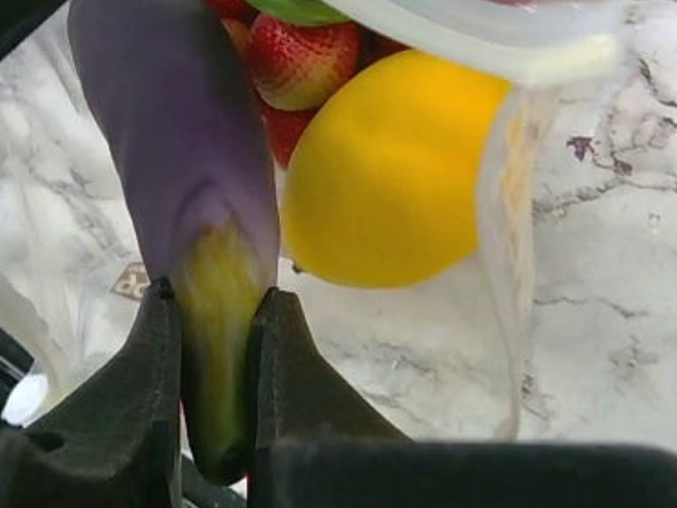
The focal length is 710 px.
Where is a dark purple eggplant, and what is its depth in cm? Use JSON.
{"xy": [158, 60], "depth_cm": 17.6}
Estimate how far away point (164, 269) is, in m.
0.14
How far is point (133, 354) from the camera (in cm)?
10.6
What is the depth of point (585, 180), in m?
0.27
